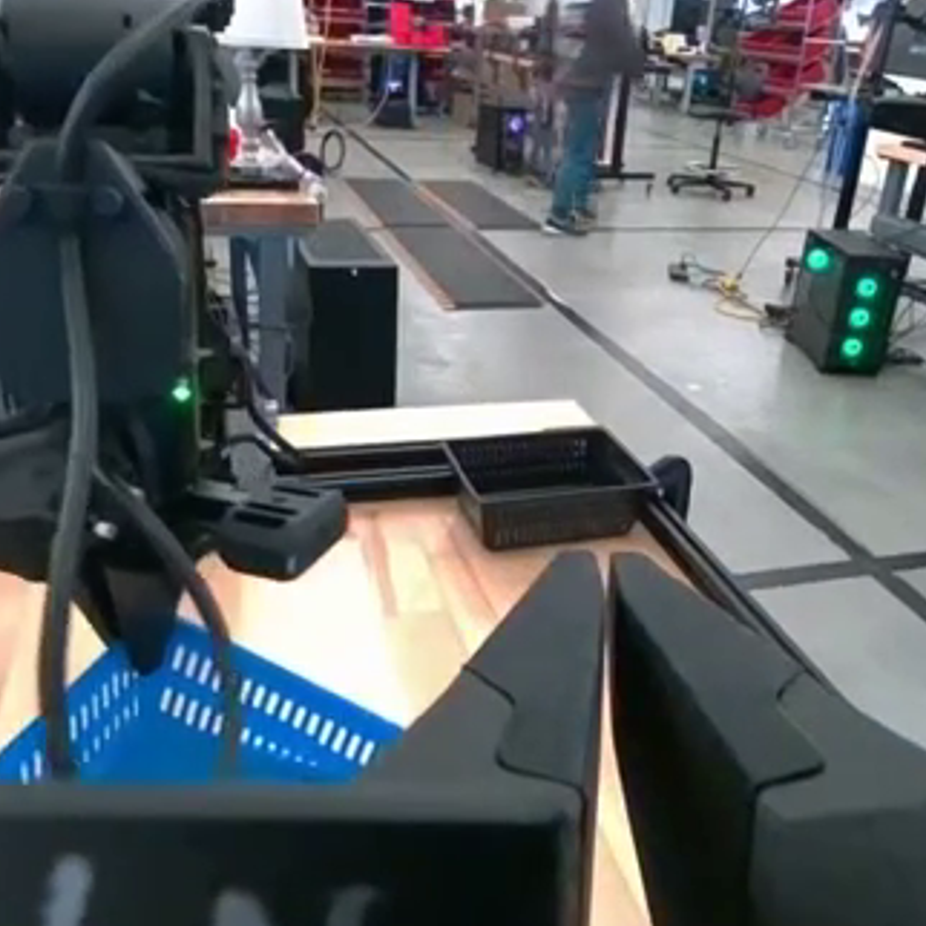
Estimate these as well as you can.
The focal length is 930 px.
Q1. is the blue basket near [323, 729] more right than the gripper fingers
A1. no

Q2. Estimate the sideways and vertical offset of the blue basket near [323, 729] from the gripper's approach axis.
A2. Move 9.8 cm to the left and 23.1 cm down.

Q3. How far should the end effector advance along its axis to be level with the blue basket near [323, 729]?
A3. 27.6 cm along the approach axis.

